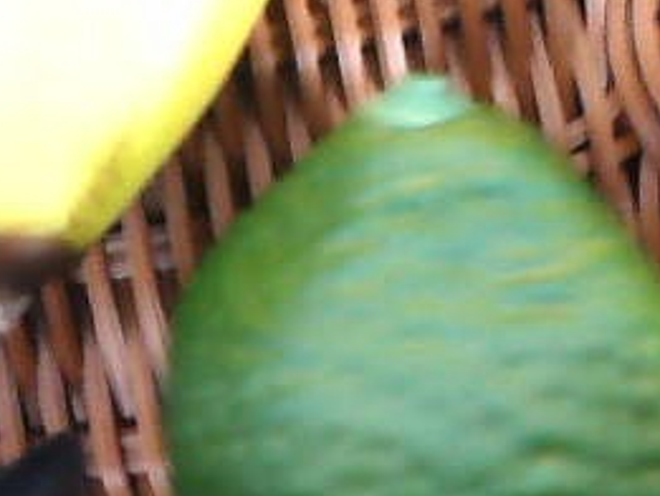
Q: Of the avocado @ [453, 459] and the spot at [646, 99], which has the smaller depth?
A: It looks like the avocado @ [453, 459] is nearer.
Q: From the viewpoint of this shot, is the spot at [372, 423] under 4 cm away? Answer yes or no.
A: No.
